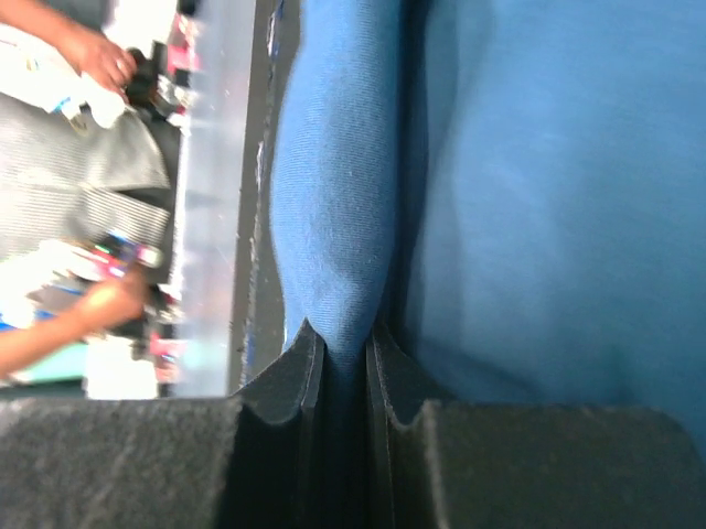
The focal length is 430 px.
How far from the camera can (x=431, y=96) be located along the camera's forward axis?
138mm

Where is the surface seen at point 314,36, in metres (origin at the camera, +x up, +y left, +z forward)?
(0.076, 0.012, 0.140)

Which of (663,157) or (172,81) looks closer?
(663,157)

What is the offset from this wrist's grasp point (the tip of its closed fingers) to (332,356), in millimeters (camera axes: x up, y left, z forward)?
(-4, 4, -35)

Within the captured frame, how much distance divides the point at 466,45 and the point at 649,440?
12.4cm

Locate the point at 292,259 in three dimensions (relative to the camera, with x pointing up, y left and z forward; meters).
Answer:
(0.003, 0.018, 0.129)

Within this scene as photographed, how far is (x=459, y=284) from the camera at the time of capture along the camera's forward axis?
0.12 m

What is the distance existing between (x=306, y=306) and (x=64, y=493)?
93 millimetres

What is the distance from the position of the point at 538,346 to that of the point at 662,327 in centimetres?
2.6

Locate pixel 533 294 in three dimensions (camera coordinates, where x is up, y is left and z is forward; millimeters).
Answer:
(-6, -44, 105)

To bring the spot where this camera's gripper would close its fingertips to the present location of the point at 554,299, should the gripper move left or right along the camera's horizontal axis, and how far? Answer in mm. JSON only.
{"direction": "right", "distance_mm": 49}

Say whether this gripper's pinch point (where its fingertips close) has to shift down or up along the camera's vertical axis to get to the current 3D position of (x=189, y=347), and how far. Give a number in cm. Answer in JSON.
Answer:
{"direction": "down", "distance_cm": 8.9}

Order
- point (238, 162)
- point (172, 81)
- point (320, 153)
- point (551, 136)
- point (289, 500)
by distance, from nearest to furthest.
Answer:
point (289, 500) < point (551, 136) < point (320, 153) < point (238, 162) < point (172, 81)

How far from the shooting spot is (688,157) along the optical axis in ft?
0.27

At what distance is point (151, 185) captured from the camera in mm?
882

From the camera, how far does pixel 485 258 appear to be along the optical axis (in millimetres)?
117

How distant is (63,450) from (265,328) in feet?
0.90

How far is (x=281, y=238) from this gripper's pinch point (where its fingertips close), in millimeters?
38

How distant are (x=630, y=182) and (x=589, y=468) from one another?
0.08 meters

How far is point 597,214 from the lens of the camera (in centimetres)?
9.5

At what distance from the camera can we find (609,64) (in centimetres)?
9.3

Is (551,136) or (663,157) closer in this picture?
(663,157)

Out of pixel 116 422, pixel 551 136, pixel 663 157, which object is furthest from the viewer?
pixel 551 136

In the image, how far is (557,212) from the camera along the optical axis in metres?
0.10

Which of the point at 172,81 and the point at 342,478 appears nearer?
the point at 342,478

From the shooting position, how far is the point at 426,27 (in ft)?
0.46

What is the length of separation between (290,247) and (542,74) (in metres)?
0.08
